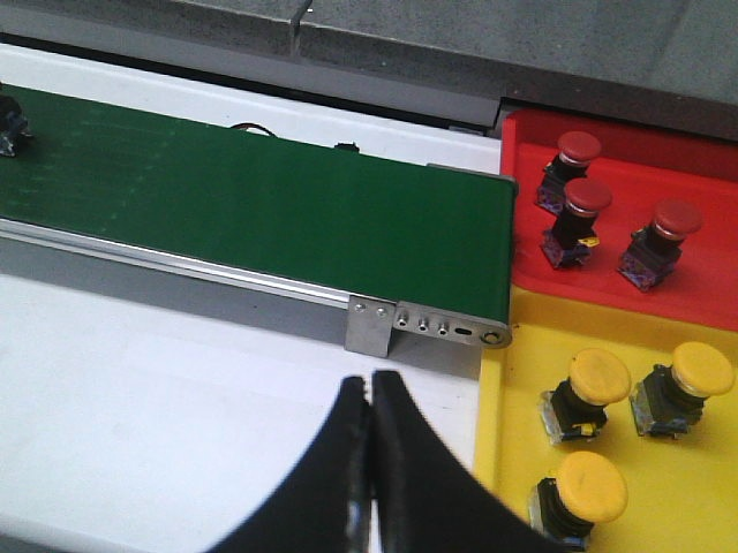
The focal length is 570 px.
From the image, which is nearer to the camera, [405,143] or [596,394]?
[596,394]

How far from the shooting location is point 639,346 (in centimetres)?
45.8

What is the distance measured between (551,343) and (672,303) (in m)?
0.119

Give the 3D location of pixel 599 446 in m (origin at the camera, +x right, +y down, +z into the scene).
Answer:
(0.165, 0.129, 0.403)

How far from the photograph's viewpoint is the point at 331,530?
6.5cm

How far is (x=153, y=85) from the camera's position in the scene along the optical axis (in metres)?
0.645

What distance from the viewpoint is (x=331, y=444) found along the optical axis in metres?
0.086

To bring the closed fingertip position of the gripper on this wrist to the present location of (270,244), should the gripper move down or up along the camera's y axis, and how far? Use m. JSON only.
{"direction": "up", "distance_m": 0.045}

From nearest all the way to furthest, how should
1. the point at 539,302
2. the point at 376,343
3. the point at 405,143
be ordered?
the point at 376,343
the point at 539,302
the point at 405,143

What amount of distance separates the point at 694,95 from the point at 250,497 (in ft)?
1.725

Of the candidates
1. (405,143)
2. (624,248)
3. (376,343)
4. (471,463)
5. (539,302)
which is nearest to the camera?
(471,463)

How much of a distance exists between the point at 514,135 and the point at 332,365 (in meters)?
0.321

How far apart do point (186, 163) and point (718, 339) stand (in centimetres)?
43.9

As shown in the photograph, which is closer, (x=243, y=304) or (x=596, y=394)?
(x=596, y=394)

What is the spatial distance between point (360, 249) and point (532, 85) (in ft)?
0.931

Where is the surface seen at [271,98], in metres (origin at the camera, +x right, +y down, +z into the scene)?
(-0.107, -0.187, 0.647)

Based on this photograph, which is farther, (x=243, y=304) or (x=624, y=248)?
(x=624, y=248)

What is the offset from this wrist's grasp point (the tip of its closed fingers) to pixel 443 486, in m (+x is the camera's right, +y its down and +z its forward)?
(0.007, -0.003, -0.043)

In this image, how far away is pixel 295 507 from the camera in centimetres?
7.0

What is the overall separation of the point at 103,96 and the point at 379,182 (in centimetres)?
35.8

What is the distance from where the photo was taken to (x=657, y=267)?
0.471m

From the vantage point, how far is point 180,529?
0.351 m

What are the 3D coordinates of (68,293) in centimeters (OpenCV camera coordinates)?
(-23.7, 2.4, 45.7)

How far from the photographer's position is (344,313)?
0.459 meters

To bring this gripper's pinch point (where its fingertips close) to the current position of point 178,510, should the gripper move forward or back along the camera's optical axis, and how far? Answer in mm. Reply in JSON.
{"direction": "forward", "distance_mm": 241}

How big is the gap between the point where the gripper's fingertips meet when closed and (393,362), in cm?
32.5

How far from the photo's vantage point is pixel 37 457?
0.372 meters
